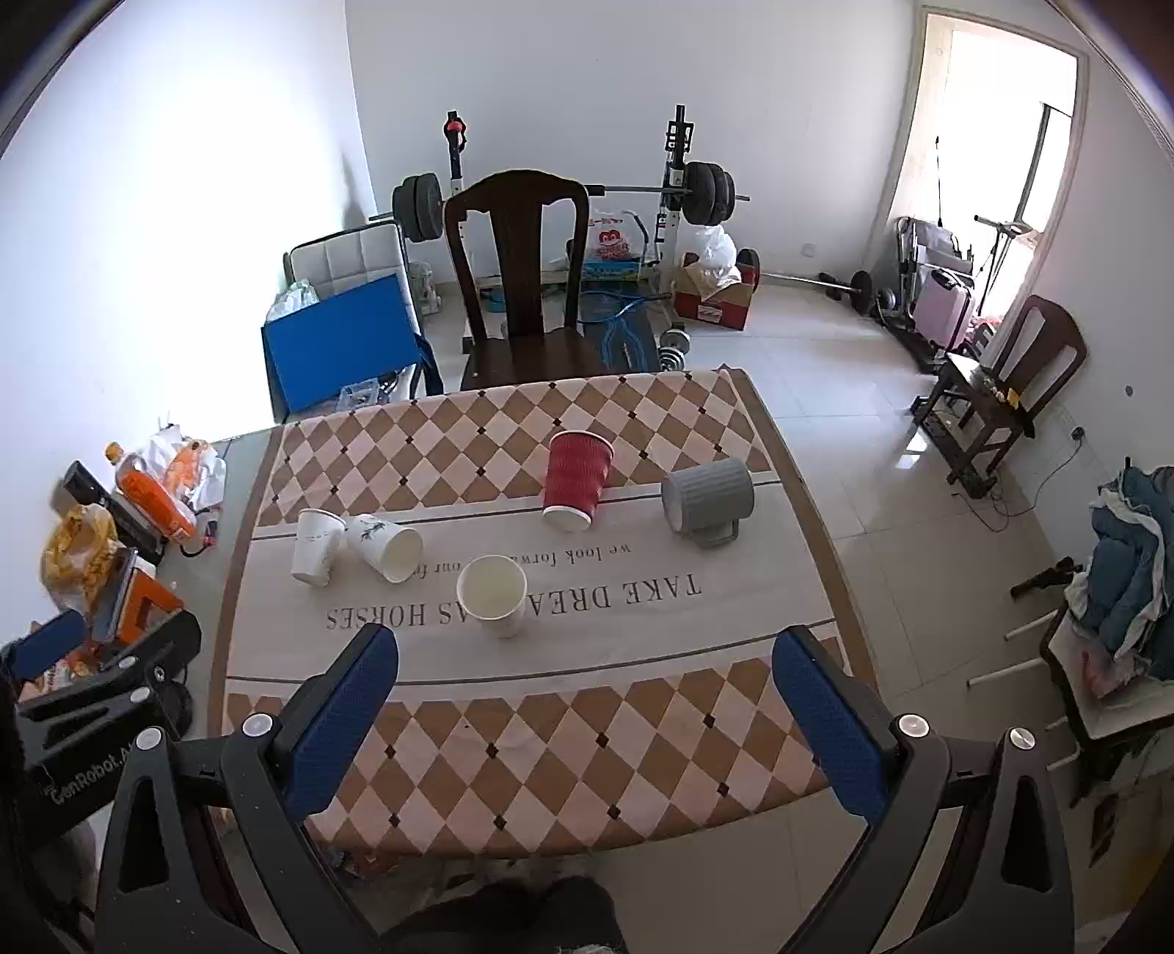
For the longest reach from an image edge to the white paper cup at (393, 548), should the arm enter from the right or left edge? Right.
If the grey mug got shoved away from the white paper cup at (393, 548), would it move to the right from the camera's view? Yes.
